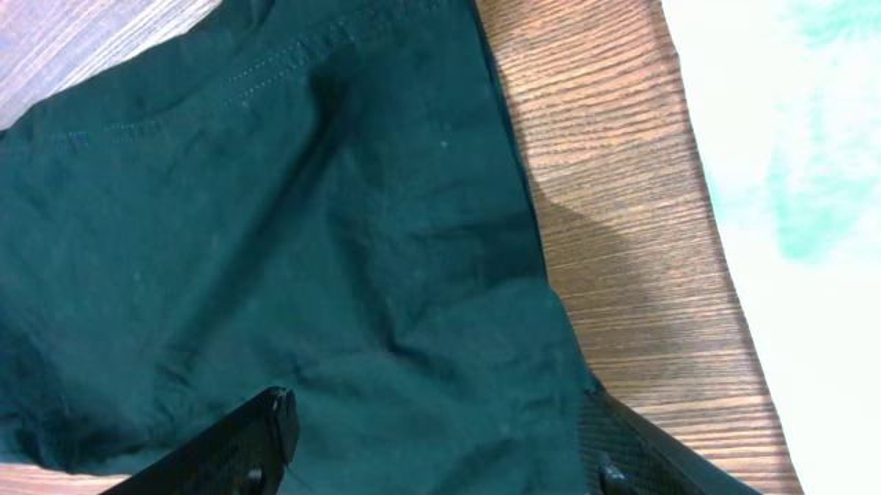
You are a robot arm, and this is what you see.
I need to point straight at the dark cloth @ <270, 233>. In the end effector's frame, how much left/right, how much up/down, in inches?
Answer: It's 3.6 in left and 0.9 in down in the gripper's frame.
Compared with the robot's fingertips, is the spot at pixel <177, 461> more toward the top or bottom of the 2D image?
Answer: The spot at pixel <177, 461> is nearer the bottom of the 2D image than the robot's fingertips.
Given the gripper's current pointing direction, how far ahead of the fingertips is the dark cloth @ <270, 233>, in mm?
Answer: Something like 153 mm.
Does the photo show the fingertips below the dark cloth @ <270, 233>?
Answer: Yes.
